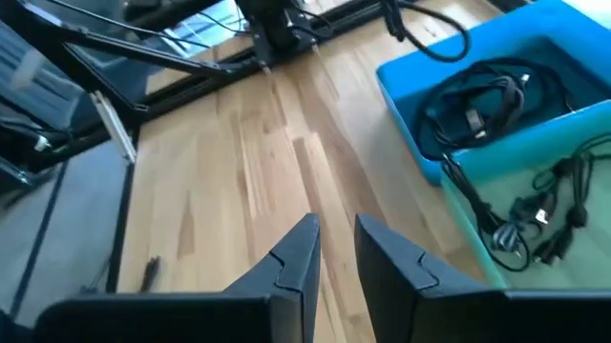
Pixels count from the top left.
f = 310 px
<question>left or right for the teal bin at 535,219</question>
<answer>right</answer>
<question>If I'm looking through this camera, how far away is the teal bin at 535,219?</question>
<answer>about 322 mm</answer>
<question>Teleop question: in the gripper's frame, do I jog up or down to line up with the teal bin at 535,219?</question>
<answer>down</answer>
